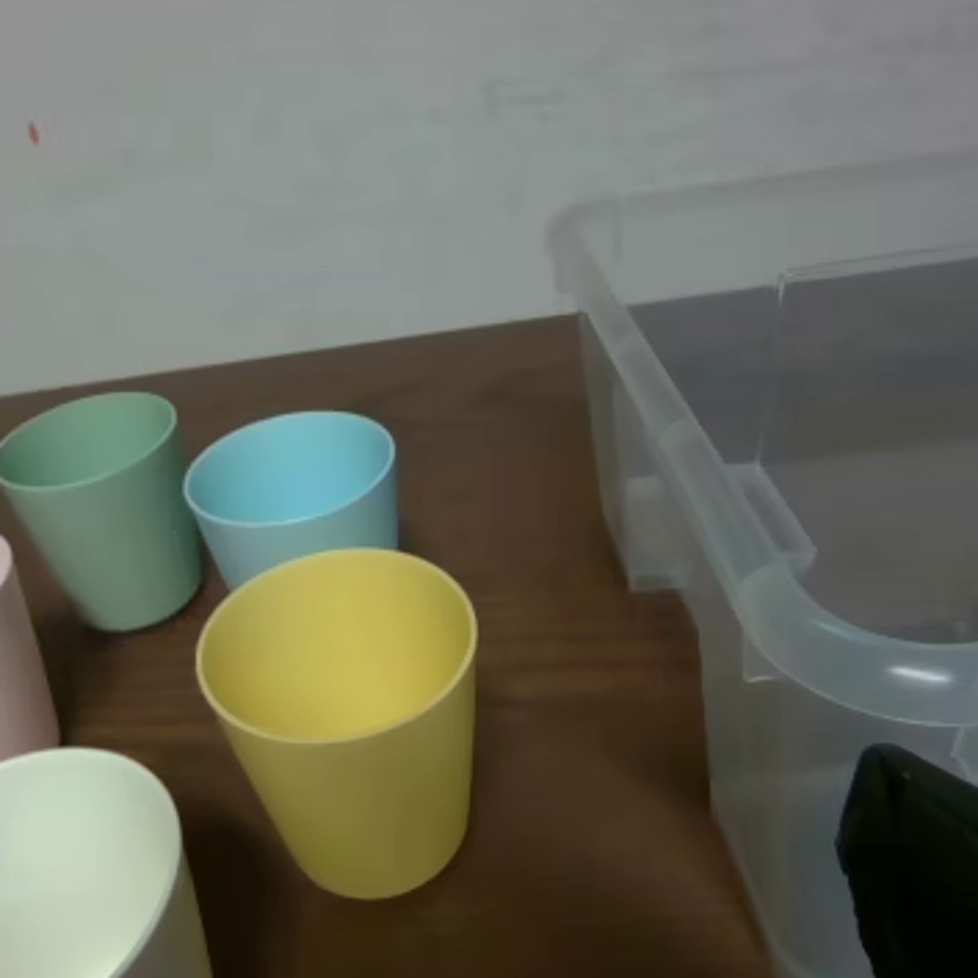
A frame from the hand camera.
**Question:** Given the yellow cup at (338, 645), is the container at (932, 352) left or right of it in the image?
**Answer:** right

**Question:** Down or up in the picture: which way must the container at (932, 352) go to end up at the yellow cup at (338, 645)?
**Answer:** down

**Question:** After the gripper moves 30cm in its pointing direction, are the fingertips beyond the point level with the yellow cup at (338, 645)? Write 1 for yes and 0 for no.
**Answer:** 1

